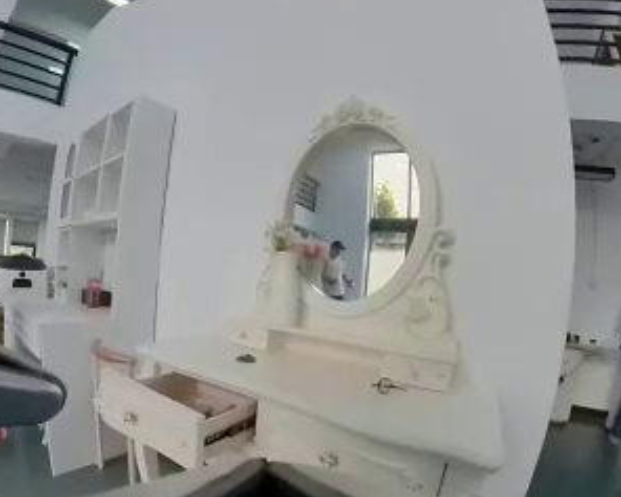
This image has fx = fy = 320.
So is the spot at x=206, y=349 further from the camera than 50 cm, would you say?
Answer:
Yes
From the camera, how far is the spot at x=456, y=137? No need to be exact.
Answer:
~92 cm
What distance separates the spot at x=3, y=464 from the camera? No need to be exact.
Answer:
~87 cm
If I'm looking through this camera, how far away is the spot at x=267, y=454? No need to be exact.
Answer:
~60 cm
depth of the spot at x=84, y=179
No need to be exact.
Answer:
~169 cm
For this image, determine the depth of the spot at x=122, y=63. No need to be exact.
Answer:
~217 cm
